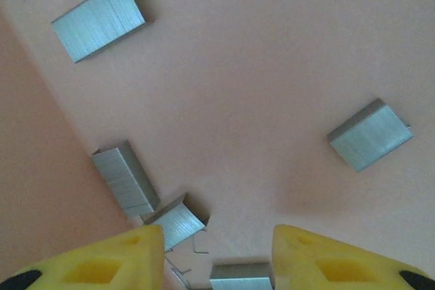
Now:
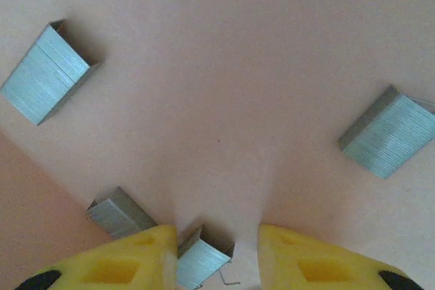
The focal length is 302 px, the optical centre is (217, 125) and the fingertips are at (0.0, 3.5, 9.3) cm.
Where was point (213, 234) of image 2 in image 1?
[197, 201]
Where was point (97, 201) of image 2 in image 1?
[103, 149]
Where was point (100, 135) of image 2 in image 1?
[126, 86]
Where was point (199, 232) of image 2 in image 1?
[184, 196]
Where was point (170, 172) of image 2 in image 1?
[178, 136]
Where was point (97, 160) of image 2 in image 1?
[115, 109]
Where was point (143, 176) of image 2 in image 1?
[152, 135]
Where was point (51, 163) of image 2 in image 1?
[71, 102]
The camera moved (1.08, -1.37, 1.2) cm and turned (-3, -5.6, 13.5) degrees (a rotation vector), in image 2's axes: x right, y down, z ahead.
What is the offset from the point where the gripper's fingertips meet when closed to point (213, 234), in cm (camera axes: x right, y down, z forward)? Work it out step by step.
In image 1: (197, 201)
Lens distortion: small
With the camera's turn undone = (197, 201) rotated by (3, 5.6, -13.5) degrees = (243, 184)
Disparity in y = 184 - 234 = -50 px
Pixels from centre = 184 - 125 = 59 px
Depth = (focal length * move down - pixels from centre * move ahead) / disparity = (302 * (-1.37) - 59 * 1.2) / (-50) = (-413.74 - 70.8) / (-50) = -484.54 / (-50) = 9.7 cm
Right of the camera = (x - centre x) * depth / focal length = (213 - 217) * 9.7 / 302 = -0.1 cm
Down from the camera = (y - centre y) * depth / focal length = (234 - 125) * 9.7 / 302 = 3.5 cm
Offset = (right, down, depth) - fingertips = (-0.1, 3.5, 9.7) - (0.0, 3.5, 9.3) = (-0.1, 0.0, 0.4) cm
Between the fingers? yes
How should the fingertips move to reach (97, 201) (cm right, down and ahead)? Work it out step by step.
In image 1: (103, 149)
Lens distortion: small
With the camera's turn undone = (103, 149) rotated by (3, 5.6, -13.5) degrees = (142, 154)
Disparity in y = 154 - 201 = -47 px
Pixels from centre = 154 - 125 = 29 px
Depth = (focal length * move down - pixels from centre * move ahead) / disparity = (302 * (-1.37) - 29 * 1.2) / (-47) = (-413.74 - 34.8) / (-47) = -448.54 / (-47) = 9.5 cm
Right of the camera = (x - centre x) * depth / focal length = (97 - 217) * 9.5 / 302 = -3.8 cm
Down from the camera = (y - centre y) * depth / focal length = (201 - 125) * 9.5 / 302 = 2.4 cm
Offset = (right, down, depth) - fingertips = (-3.8, 2.4, 9.5) - (0.0, 3.5, 9.3) = (-3.8, -1.1, 0.2) cm
Between the fingers? maybe
